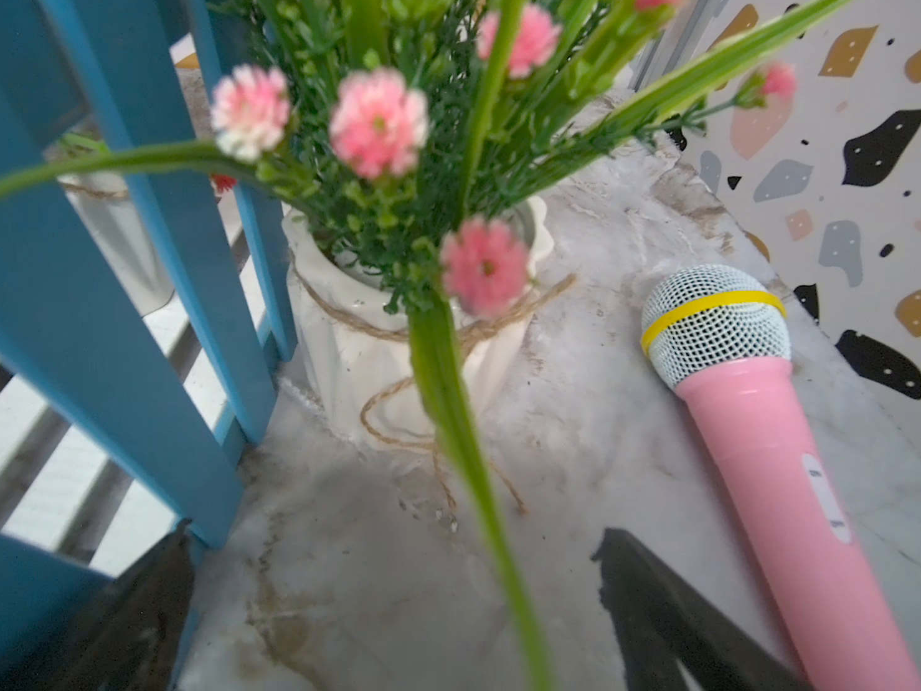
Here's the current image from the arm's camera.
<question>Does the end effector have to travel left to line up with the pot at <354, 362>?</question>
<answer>yes</answer>
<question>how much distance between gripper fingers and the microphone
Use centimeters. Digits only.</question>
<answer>14.7</answer>
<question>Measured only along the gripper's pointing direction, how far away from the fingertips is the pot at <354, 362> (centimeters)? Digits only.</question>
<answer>4.4</answer>
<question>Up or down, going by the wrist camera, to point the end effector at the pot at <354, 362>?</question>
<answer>up</answer>
